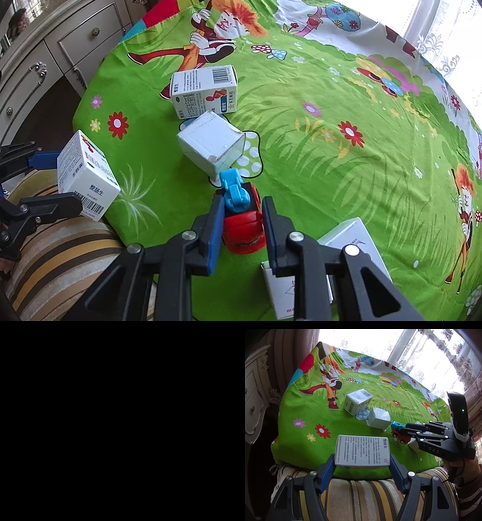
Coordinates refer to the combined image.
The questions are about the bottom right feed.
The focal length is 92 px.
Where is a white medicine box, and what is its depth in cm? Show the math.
Location: (362, 451)
Edge pixels: (335, 450), (389, 453)
Apparent size = √((389 - 335)² + (453 - 450)²) = 54 px
True size ≈ 6.7 cm
Distance from the camera = focal length · true size / apparent size = 92 · 6.7 / 54 = 11.4 cm
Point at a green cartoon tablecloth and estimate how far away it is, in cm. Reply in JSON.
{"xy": [304, 405], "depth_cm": 15.6}
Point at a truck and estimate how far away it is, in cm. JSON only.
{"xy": [399, 436], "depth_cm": 20.9}
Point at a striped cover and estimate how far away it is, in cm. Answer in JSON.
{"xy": [363, 494], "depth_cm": 11.1}
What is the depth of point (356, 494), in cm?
10.9
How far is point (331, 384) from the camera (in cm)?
26.1
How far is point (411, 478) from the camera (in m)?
0.065
